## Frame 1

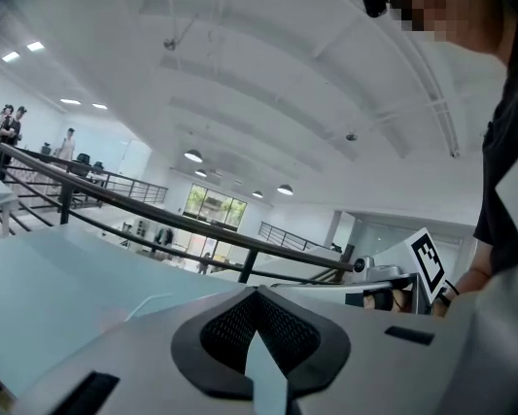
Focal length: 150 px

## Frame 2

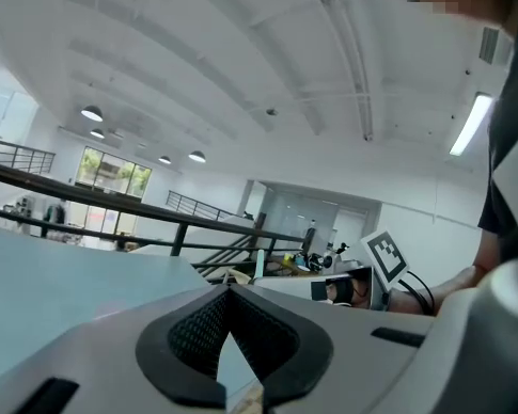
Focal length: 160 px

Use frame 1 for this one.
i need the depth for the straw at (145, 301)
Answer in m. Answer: The distance from the camera to the straw at (145, 301) is 0.40 m.
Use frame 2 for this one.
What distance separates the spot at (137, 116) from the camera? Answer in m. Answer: The distance between the lens and the spot at (137, 116) is 4.29 m.
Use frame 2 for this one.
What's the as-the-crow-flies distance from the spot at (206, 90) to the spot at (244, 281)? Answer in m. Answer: Measured in 3D, the distance from the spot at (206, 90) to the spot at (244, 281) is 4.29 m.
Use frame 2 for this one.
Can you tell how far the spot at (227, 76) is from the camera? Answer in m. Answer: Measured from the camera, the spot at (227, 76) is 2.90 m away.
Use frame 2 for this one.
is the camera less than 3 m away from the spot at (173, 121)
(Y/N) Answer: N
